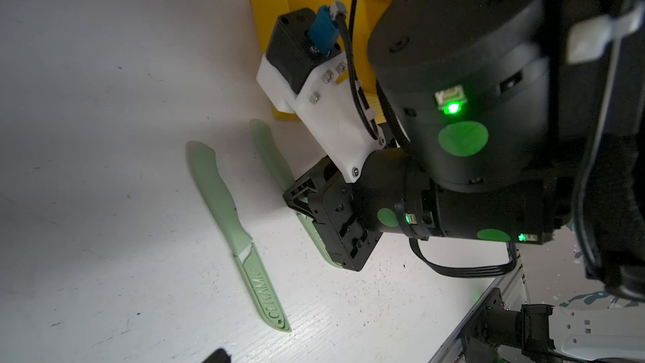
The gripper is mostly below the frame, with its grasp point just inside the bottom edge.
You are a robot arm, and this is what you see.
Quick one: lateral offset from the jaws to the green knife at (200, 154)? Best guess: 0.123m to the left.
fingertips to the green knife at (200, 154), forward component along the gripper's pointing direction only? Roughly 0.142m ahead of the tips.
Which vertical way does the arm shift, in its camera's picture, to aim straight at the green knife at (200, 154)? Go up to aim at the green knife at (200, 154).
